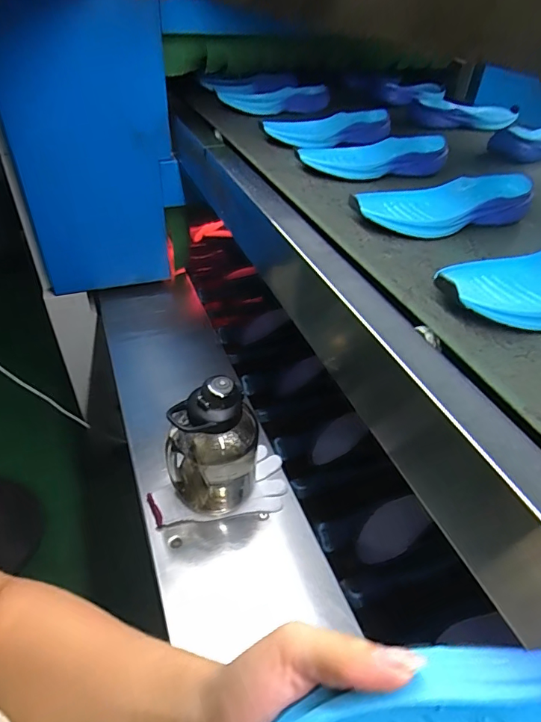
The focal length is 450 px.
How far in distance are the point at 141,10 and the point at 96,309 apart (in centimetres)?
60.3

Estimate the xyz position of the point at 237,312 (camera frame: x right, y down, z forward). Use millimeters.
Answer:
(-88, -130, 1218)

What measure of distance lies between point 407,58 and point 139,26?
0.647 metres

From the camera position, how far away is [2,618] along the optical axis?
267 mm

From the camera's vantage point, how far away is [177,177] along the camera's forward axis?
1.014m

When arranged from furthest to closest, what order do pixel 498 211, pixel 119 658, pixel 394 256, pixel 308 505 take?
1. pixel 308 505
2. pixel 498 211
3. pixel 394 256
4. pixel 119 658

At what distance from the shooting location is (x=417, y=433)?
0.747m

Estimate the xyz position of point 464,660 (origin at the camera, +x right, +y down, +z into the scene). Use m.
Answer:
(0.075, 0.115, 0.174)

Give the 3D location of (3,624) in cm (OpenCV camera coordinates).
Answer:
(-15.6, 15.4, 26.5)

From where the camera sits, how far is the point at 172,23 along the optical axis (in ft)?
2.482

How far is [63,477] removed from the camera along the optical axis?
1.502 meters

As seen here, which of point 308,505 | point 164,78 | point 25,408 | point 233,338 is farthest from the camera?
point 25,408

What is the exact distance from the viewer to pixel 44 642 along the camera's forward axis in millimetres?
257

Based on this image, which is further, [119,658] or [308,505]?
[308,505]

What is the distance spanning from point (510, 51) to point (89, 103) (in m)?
1.044

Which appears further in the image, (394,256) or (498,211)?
(498,211)

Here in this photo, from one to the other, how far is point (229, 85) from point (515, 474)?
3.112 ft

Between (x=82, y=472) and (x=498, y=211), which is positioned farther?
(x=82, y=472)

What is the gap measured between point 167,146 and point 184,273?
31.5 centimetres

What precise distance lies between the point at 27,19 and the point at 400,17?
0.717 m

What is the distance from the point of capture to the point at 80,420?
47.93 inches

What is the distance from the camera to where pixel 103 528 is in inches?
59.47

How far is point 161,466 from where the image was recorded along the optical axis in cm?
76.1
